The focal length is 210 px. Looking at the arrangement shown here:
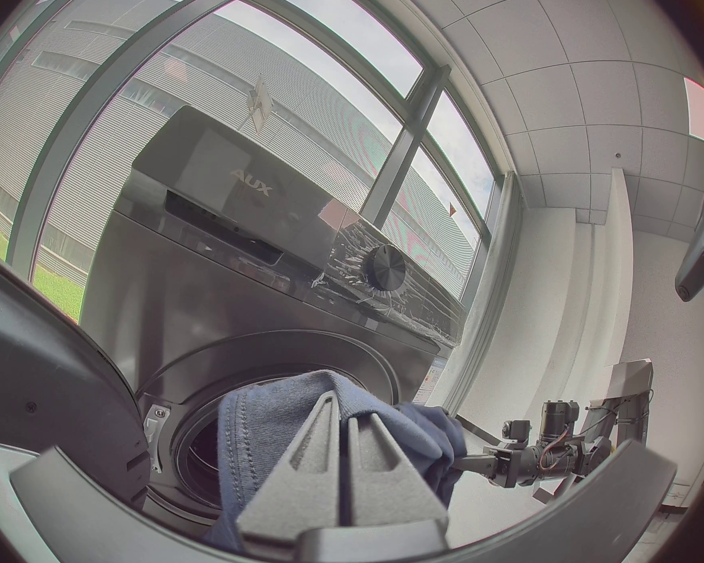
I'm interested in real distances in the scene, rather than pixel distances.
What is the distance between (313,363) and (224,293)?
0.451 ft

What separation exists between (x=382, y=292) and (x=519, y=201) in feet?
9.300

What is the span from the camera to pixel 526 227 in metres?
2.068

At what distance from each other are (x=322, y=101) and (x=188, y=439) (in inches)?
54.12

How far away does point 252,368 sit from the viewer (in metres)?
0.209

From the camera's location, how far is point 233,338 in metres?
0.188

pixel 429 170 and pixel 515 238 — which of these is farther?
pixel 515 238

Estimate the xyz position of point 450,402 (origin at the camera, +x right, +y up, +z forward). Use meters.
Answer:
(0.969, -1.168, 1.748)

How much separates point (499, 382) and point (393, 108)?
8.643 feet

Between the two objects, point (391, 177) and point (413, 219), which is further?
point (413, 219)

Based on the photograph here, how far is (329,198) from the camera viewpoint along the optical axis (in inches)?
8.66

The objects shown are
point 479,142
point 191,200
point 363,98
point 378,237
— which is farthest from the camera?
point 479,142

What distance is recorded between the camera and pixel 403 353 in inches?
12.89

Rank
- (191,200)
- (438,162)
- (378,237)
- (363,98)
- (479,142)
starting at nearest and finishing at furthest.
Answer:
(191,200) → (378,237) → (363,98) → (438,162) → (479,142)

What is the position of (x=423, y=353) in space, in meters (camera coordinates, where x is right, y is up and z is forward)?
(0.130, -0.131, 0.359)

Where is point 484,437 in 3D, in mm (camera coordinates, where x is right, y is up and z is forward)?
(1392, -1596, 1637)

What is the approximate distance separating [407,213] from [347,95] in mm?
821

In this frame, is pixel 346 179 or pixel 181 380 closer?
pixel 181 380

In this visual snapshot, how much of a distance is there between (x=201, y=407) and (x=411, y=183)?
4.947 ft

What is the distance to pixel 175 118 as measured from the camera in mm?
119

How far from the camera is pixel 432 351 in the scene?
373 millimetres

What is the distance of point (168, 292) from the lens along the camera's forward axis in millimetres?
148

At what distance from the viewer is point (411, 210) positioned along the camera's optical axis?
1.356m
